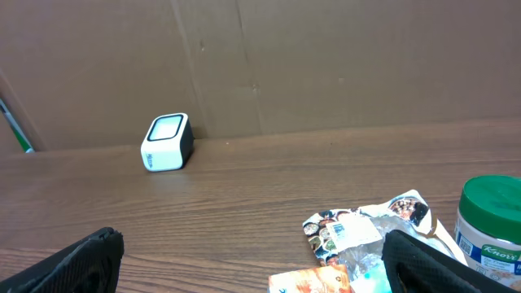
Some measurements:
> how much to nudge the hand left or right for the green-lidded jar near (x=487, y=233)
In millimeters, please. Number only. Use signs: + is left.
-194
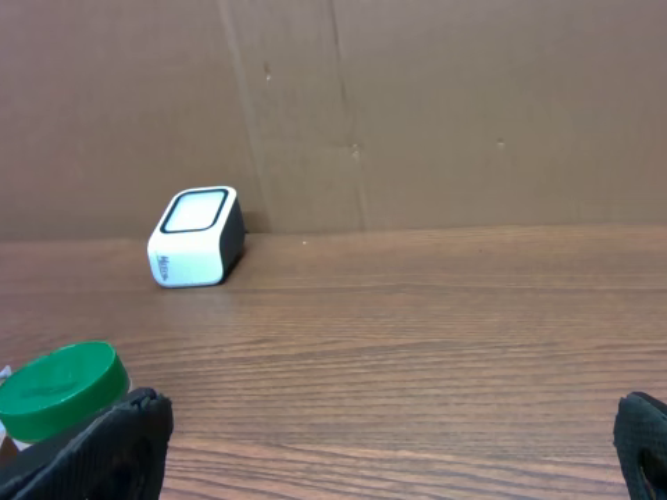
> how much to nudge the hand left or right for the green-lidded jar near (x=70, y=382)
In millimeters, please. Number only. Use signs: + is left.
204
